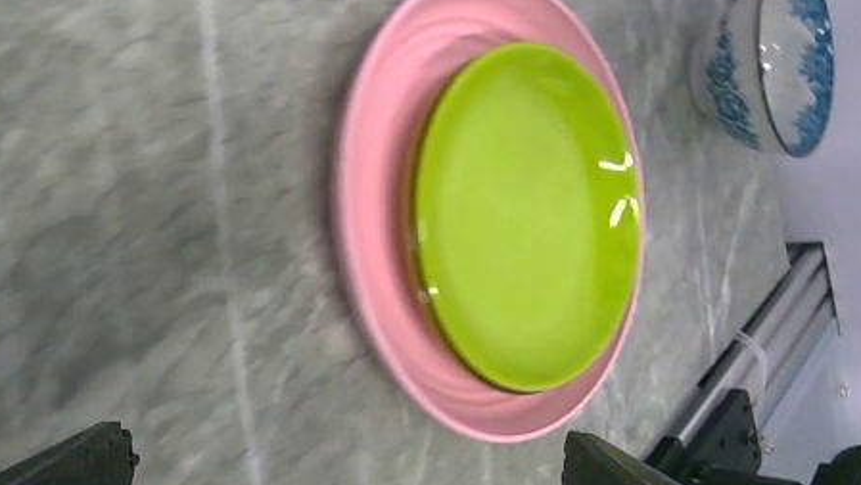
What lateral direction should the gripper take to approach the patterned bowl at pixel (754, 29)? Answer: right
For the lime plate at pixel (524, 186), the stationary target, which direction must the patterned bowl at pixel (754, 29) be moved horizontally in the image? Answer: left
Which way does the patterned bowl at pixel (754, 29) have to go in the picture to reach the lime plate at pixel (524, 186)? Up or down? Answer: down
